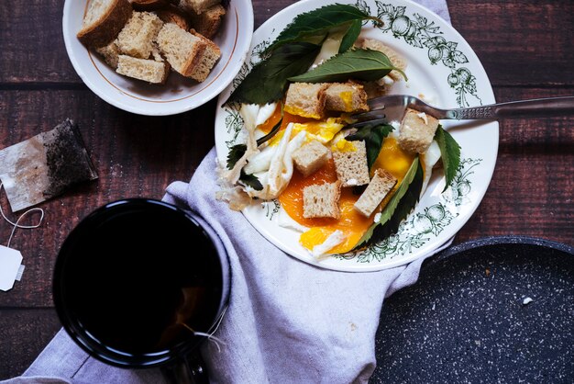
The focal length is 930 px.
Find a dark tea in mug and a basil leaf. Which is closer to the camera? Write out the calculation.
Dark tea in mug: pixel (141, 282), depth: about 55.6 cm
Basil leaf: pixel (349, 68), depth: about 62.2 cm
Comparison: 55.6 < 62.2
Closer: dark tea in mug
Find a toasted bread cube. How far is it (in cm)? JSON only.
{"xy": [182, 50], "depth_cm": 61.4}
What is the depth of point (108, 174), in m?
0.652
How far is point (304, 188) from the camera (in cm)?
63.8
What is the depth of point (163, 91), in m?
0.636
